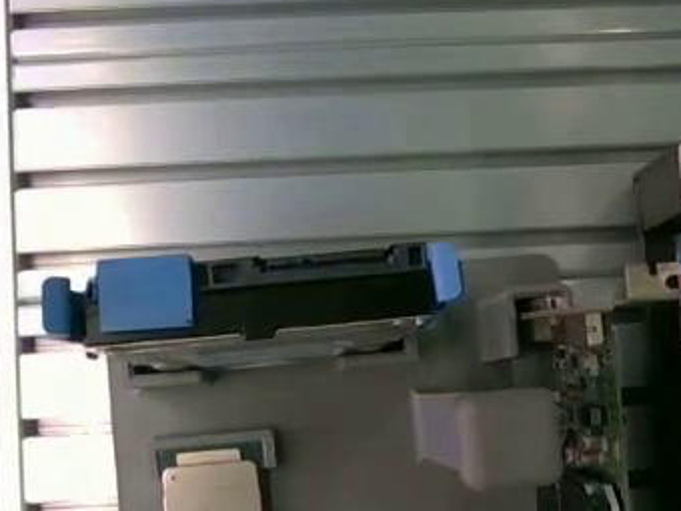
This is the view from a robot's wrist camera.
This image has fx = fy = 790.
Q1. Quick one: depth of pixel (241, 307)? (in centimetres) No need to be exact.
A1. 22 cm

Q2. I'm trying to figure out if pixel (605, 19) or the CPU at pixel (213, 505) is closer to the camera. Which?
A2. the CPU at pixel (213, 505)

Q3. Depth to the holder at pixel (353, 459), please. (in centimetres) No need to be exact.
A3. 36 cm

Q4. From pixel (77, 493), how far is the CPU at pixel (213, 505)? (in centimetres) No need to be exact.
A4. 7 cm

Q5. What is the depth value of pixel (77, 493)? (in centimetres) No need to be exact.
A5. 36 cm

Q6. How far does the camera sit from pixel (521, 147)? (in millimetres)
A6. 403 mm

